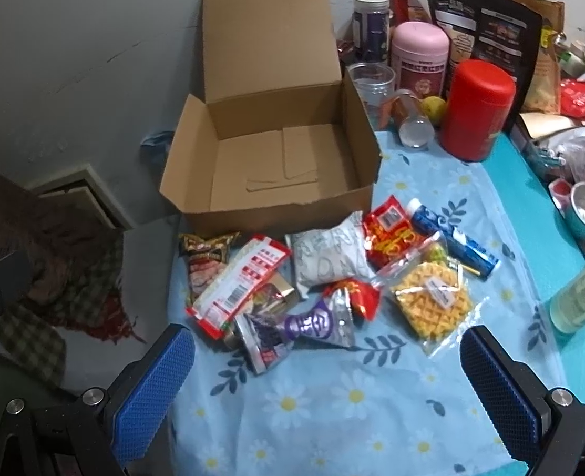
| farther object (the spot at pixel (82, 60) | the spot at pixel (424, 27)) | the spot at pixel (82, 60) |
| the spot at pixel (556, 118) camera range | 397 mm |
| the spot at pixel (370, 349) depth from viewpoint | 335 mm |
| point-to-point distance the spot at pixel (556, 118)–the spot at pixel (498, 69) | 162 mm |
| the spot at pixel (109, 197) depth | 893 mm |
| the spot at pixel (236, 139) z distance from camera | 554 mm |
